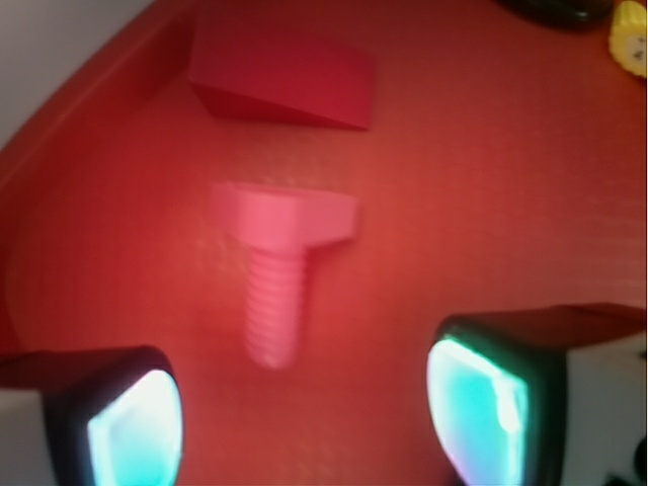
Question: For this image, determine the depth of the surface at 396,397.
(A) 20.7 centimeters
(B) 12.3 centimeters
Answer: B

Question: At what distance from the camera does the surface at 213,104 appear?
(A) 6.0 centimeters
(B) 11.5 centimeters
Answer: B

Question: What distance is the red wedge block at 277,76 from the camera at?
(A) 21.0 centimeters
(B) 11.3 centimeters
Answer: B

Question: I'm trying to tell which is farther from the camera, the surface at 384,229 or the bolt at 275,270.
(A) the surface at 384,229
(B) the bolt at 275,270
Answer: A

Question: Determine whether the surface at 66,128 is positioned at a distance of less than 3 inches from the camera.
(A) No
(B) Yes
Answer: A

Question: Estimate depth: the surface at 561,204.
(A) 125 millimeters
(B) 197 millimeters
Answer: A

